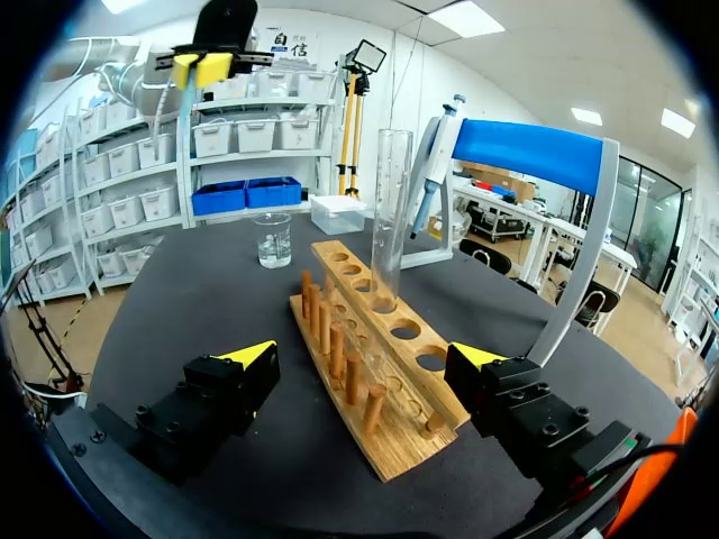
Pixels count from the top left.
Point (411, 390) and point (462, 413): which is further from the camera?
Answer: point (411, 390)
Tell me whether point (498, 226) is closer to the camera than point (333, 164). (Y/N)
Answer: N
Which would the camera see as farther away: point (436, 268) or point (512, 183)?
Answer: point (512, 183)
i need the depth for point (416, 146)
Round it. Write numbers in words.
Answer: two hundred sixty-six centimetres
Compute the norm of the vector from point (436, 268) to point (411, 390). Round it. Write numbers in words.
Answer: twenty-eight centimetres
